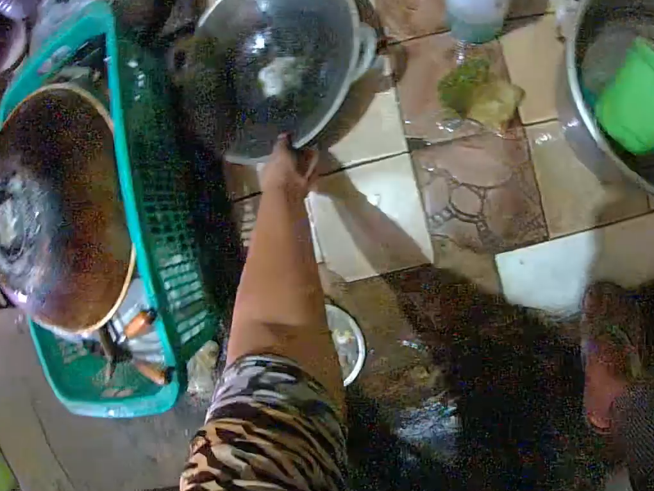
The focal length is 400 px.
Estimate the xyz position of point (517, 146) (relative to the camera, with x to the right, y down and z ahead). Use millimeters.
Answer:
(306, -164, 577)

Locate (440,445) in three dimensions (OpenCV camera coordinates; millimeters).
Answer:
(170, 344, 593)

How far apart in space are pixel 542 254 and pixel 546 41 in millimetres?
370

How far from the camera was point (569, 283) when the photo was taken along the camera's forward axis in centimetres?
57.6

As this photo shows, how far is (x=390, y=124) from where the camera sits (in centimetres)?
65.2

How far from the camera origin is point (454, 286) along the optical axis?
655 mm

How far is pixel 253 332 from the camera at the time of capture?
1.136ft

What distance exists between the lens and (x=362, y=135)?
2.220 ft

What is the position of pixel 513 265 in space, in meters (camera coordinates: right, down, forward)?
(0.307, 0.036, 0.604)

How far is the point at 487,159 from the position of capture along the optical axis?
0.60m

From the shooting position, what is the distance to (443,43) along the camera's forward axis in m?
0.59

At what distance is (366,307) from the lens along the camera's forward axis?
721mm

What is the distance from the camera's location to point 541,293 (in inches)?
23.42
